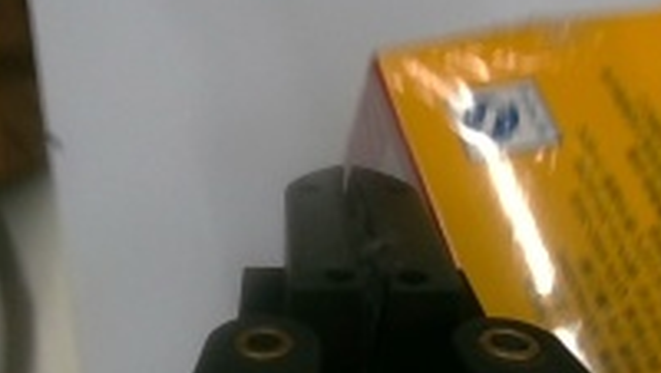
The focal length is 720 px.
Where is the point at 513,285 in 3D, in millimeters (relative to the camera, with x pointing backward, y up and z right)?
(-81, -11, 20)

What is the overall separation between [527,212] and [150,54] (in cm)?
10.7

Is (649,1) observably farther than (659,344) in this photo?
Yes

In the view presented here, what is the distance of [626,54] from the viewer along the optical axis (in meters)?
0.112

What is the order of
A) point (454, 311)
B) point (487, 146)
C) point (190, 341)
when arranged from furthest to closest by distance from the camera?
point (190, 341) → point (487, 146) → point (454, 311)

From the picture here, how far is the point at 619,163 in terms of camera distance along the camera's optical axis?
0.103m

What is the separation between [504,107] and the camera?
0.105 meters

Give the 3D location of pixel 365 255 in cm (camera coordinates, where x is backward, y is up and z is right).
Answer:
(-8.1, -0.8, 0.4)

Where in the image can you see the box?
(636, 236)

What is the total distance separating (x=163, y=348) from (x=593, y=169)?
0.281 ft

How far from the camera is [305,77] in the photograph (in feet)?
0.570

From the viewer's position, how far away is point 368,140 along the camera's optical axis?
0.353 ft

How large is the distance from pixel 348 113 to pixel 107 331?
74mm

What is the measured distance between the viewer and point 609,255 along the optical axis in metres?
0.096

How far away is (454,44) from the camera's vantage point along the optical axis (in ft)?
0.360

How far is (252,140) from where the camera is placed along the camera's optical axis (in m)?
0.164

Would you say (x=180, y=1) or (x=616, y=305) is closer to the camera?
(x=616, y=305)

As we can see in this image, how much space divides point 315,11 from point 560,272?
11.2 centimetres
